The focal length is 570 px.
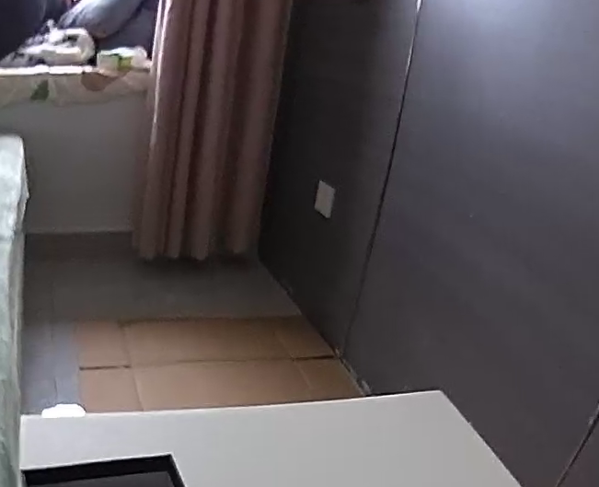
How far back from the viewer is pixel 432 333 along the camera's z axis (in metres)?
1.178

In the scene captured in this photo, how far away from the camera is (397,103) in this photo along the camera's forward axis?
1.320 m

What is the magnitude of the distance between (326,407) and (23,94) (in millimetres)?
1514

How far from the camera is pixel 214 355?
1430 millimetres

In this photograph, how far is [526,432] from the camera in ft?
2.960

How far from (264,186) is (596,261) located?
4.452 ft

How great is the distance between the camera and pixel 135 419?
471 millimetres

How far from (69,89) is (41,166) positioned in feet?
0.881

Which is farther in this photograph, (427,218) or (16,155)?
(16,155)

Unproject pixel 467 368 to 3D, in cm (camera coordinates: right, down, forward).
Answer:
(33.6, 22.8, 106.6)

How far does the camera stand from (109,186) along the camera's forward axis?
72.13 inches

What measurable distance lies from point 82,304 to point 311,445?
1245 mm

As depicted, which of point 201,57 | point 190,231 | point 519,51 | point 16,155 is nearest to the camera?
point 519,51

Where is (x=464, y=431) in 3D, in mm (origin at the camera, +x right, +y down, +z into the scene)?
(177, 184, 552)

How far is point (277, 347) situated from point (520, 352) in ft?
2.472

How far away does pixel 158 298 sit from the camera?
5.484 ft

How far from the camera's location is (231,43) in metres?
1.673

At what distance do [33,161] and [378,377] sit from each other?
124.7 cm

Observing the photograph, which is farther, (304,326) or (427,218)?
(304,326)

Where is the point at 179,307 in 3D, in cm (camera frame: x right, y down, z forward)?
(-35.1, 18.8, 164.1)

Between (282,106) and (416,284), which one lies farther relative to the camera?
(282,106)

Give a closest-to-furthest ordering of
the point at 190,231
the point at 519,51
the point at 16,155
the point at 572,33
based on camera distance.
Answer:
1. the point at 572,33
2. the point at 519,51
3. the point at 16,155
4. the point at 190,231

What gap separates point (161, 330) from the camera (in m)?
1.495
